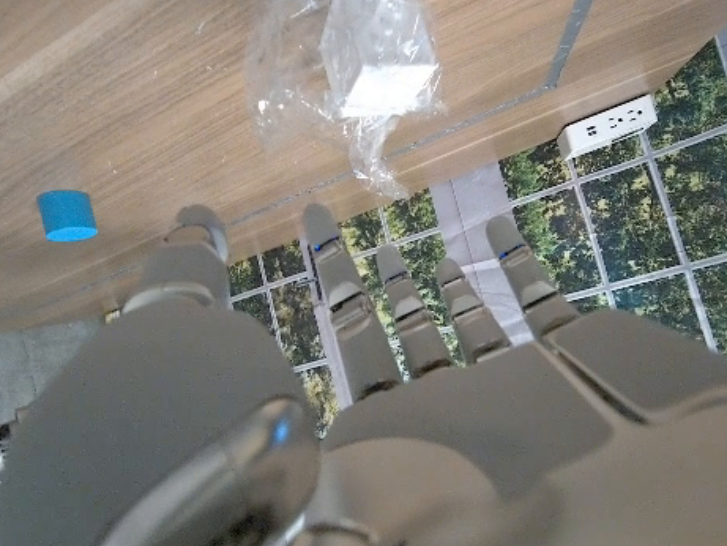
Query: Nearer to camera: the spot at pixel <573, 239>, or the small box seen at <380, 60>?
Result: the small box seen at <380, 60>
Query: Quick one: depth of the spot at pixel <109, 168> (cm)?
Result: 34.4 cm
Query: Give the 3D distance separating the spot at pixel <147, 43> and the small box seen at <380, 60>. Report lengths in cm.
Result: 14.1 cm
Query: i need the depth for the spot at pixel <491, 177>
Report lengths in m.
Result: 0.718 m
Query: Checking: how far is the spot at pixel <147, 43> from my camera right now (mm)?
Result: 225 mm
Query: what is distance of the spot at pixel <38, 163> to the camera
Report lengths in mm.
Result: 308 mm
